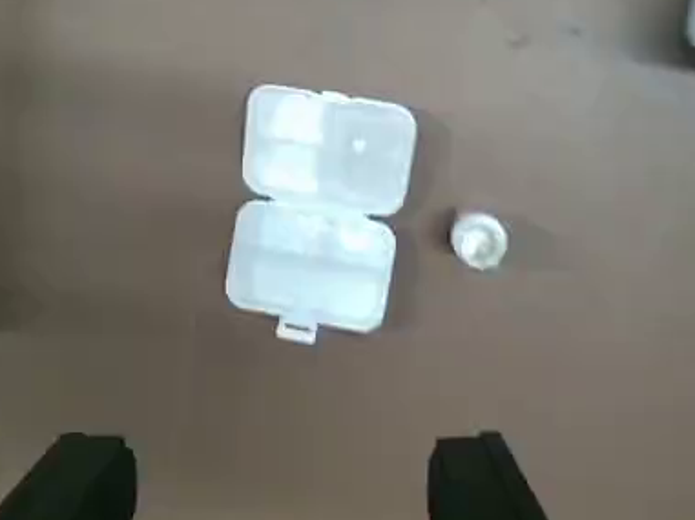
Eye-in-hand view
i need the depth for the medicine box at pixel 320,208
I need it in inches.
18.7 in.

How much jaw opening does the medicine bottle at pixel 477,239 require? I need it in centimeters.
3.7 cm.

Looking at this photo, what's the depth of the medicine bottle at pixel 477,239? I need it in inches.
17.1 in.

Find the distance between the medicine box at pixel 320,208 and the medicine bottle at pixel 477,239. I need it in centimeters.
10.7 cm.

